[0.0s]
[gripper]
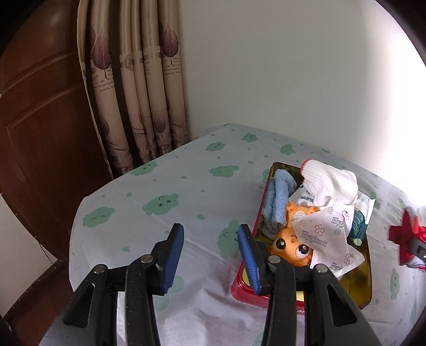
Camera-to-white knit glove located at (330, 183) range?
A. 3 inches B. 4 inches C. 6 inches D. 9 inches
C
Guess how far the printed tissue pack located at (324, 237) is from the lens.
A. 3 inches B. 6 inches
B
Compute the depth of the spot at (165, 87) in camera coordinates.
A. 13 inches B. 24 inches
B
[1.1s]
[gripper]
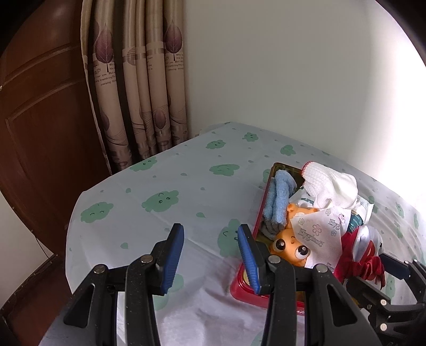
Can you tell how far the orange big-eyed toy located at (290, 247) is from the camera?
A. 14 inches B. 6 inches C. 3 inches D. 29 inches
B
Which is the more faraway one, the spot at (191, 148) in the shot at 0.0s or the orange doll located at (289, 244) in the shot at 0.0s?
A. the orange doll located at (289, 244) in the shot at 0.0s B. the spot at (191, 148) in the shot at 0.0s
B
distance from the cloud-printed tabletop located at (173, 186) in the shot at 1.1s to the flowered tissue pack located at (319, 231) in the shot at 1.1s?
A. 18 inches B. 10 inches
B
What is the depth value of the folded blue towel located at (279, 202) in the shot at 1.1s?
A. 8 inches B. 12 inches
A
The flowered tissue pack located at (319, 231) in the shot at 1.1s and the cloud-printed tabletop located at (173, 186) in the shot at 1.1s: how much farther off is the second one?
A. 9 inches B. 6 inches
B
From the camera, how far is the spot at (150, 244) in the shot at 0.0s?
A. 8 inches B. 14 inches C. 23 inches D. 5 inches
A
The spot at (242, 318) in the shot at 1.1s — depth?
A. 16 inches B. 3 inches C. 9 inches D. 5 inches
D
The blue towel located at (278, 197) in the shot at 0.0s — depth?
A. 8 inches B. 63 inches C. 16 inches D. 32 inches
A
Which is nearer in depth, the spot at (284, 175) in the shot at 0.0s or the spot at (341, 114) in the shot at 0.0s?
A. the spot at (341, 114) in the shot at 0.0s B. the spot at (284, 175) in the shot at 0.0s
B
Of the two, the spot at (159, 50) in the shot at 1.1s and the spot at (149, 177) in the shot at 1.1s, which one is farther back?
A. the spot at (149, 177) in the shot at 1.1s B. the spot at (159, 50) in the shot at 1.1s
B
